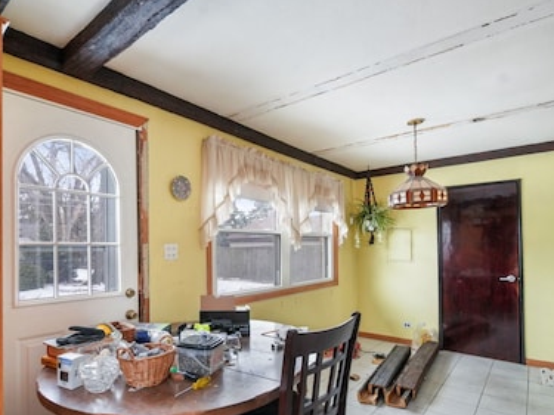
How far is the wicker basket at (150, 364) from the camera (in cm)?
126.9
